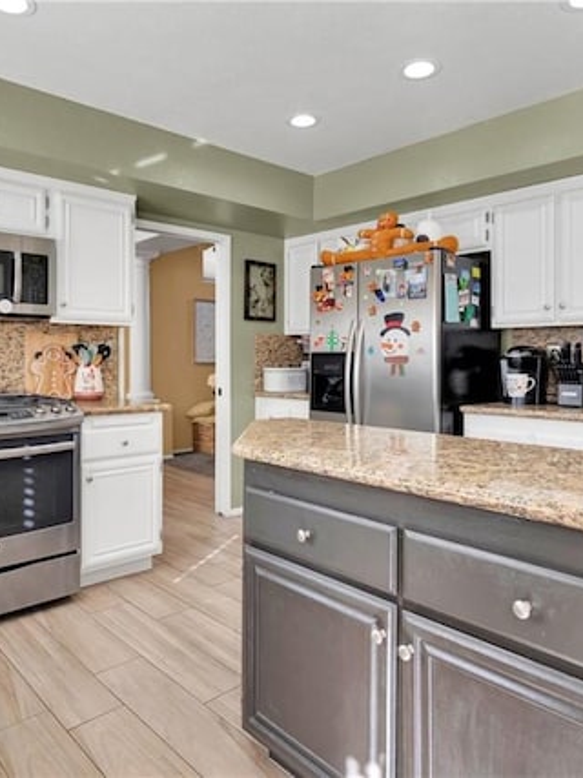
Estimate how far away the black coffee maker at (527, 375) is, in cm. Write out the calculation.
Edge pixels: (524, 345), (524, 405)
Physical span: about 35.7 cm
Span in pixels = 405 - 345 = 60 px
Focal length: about 600 px
Distance from the camera = focal length * physical span / span in pixels = 600 * 35.7 / 60 = 357.0 cm
